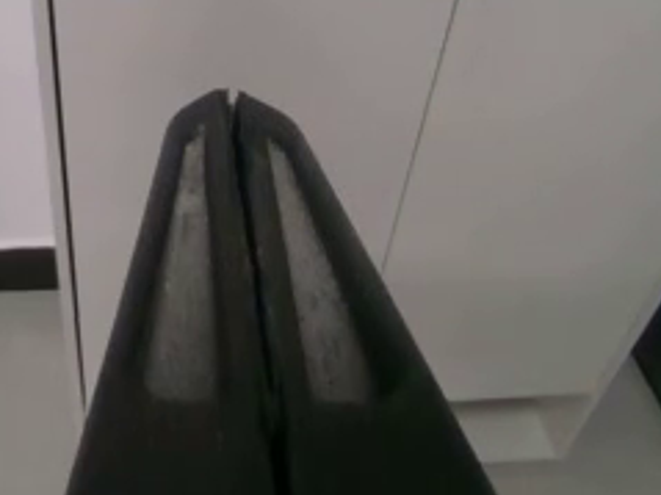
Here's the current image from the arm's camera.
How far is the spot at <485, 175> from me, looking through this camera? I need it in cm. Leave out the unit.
74.2
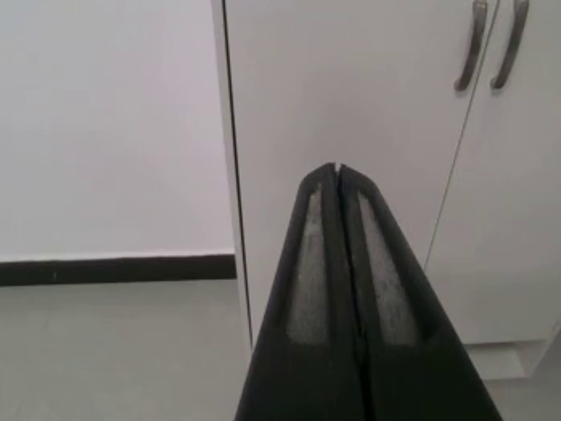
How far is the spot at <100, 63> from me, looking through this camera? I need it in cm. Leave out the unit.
84.1
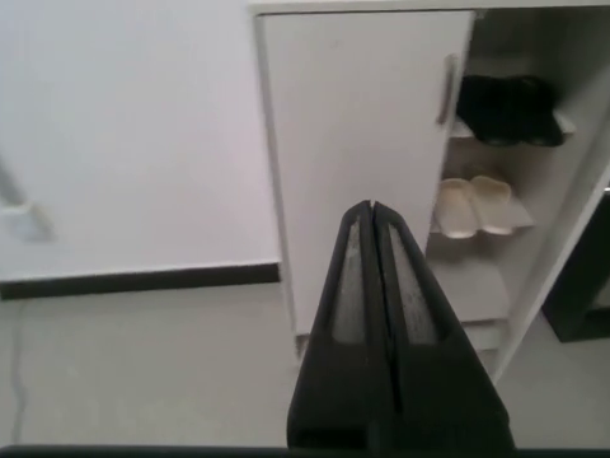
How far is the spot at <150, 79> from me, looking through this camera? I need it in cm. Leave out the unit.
84.2
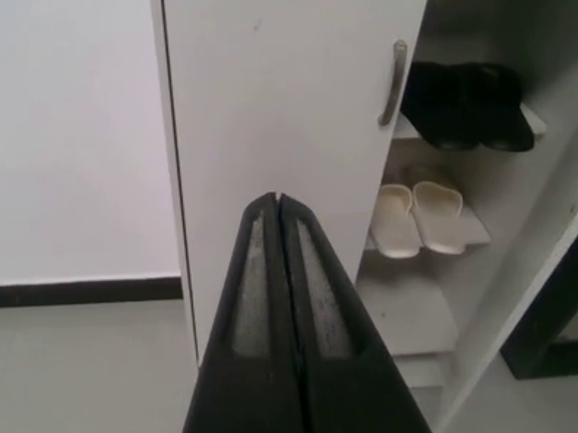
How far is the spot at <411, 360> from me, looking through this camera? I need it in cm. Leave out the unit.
109.1
